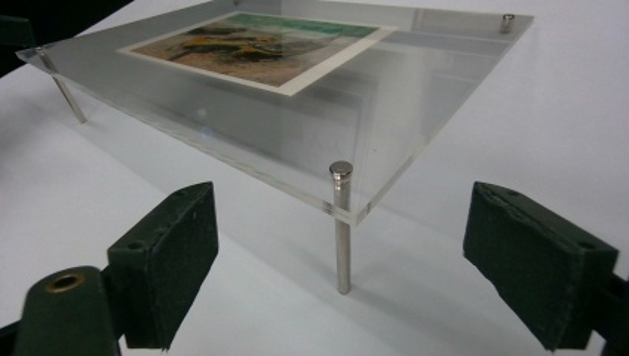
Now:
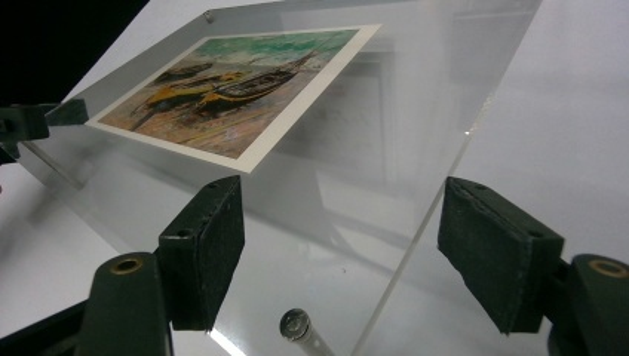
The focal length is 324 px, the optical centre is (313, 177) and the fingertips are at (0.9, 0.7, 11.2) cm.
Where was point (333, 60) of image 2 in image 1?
[358, 42]
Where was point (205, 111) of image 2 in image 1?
[243, 57]
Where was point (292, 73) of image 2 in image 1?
[323, 44]
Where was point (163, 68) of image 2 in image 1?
[197, 25]
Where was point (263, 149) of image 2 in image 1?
[302, 83]
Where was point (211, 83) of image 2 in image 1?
[247, 41]
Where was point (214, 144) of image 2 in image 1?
[255, 77]
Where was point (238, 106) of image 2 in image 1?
[274, 57]
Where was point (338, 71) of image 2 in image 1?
[363, 49]
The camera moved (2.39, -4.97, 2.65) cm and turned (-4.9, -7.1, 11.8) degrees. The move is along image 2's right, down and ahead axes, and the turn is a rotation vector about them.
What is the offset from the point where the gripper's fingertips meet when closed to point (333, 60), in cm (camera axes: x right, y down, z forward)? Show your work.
Match in image 1: (358, 42)
Lens distortion: small
Without the rotation = (358, 42) rotated by (4.9, 7.1, -11.8) degrees = (369, -6)
Disparity in y = -6 − 60 = -66 px
Pixels from centre = -6 − 177 = -183 px
Depth = (focal length × move down − pixels from centre × move ahead) / disparity = (324 × (-4.97) − (-183) × 2.65) / (-66) = (-1610.28 − (-484.95)) / (-66) = -1125.33 / (-66) = 17.1 cm
Right of the camera = (x − centre x) × depth / focal length = (333 − 313) × 17.1 / 324 = 1.1 cm
Down from the camera = (y − centre y) × depth / focal length = (60 − 177) × 17.1 / 324 = -6.2 cm
From the fingertips = (right, down, depth) − fingertips = (1.1, -6.2, 17.1) − (0.9, 0.7, 11.2) = (0.2, -6.9, 5.9) cm
Between the fingers? no
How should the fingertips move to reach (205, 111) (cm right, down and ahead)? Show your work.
Match in image 1: (243, 57)
Lens distortion: small
Without the rotation = (243, 57) rotated by (4.9, 7.1, -11.8) degrees = (256, 41)
Disparity in y = 41 − 111 = -70 px
Pixels from centre = 41 − 177 = -136 px
Depth = (focal length × move down − pixels from centre × move ahead) / disparity = (324 × (-4.97) − (-136) × 2.65) / (-70) = (-1610.28 − (-360.4)) / (-70) = -1249.88 / (-70) = 17.9 cm
Right of the camera = (x − centre x) × depth / focal length = (205 − 313) × 17.9 / 324 = -6.0 cm
Down from the camera = (y − centre y) × depth / focal length = (111 − 177) × 17.9 / 324 = -3.6 cm
From the fingertips = (right, down, depth) − fingertips = (-6.0, -3.6, 17.9) − (0.9, 0.7, 11.2) = (-6.9, -4.3, 6.7) cm
Between the fingers? no
